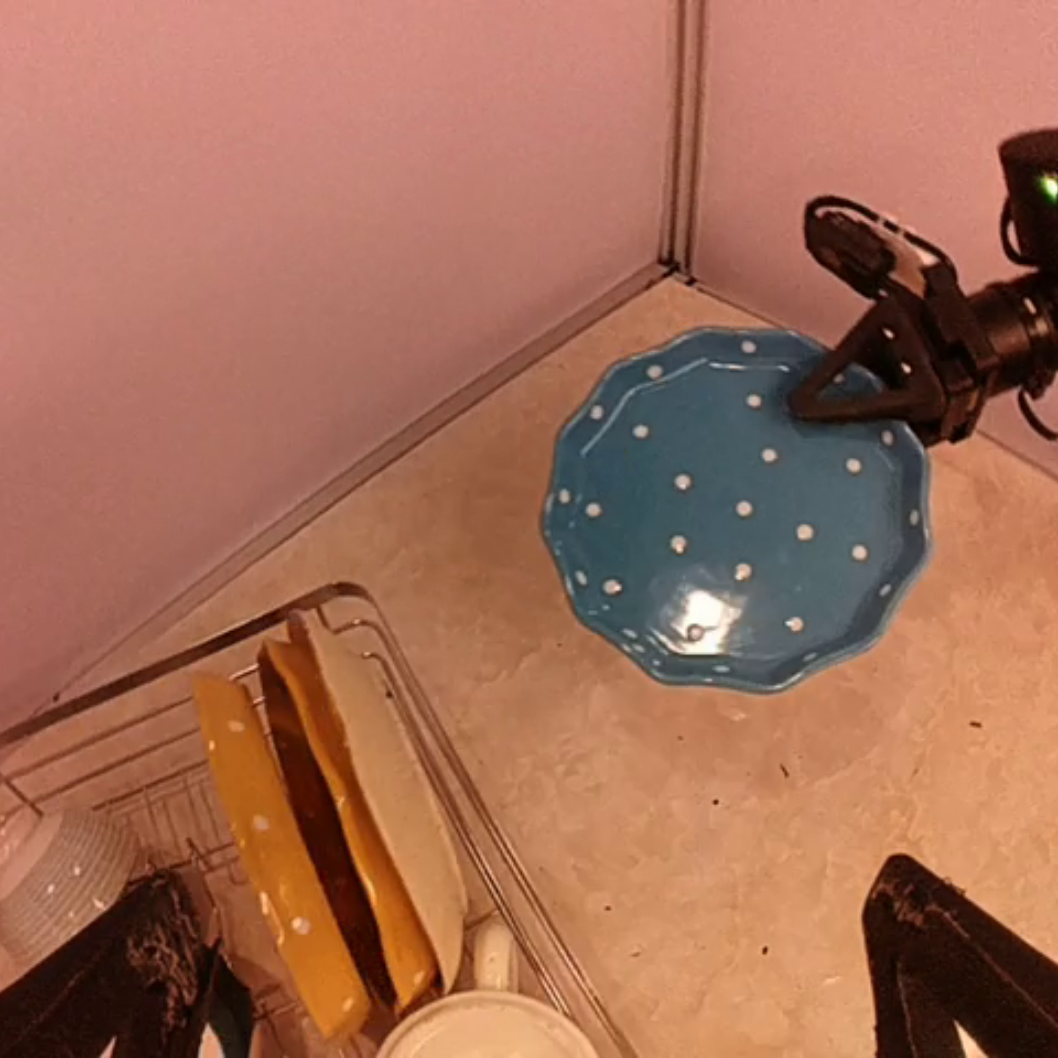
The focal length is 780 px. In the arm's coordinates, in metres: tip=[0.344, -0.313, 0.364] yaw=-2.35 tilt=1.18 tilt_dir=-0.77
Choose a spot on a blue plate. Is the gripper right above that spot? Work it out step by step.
Blue plate: at (735, 541)
Going straight down, the gripper lands at: (553, 1040)
Gap right in the picture ≈ 0.097 m
Gap up in the picture ≈ 0.215 m
Picture right, in the arm's axes = (cos(yaw), sin(yaw)) = (cos(-2.35), sin(-2.35)) = (-0.703, -0.711)
Picture up, in the arm's axes = (-sin(yaw), cos(yaw)) = (0.711, -0.703)
Move = gap right × picture right + gap up × picture up = 0.097 × (-0.703, -0.711) + 0.215 × (0.711, -0.703) = (0.085, -0.220) m
New position = tip + move = (0.344, -0.313) + (0.085, -0.220) = (0.429, -0.533) m
Length of the move = √(0.085² + (-0.220)²) = 0.236 m
Lined up (within 0.02 m)? 0.236 ≥ 0.02, so no
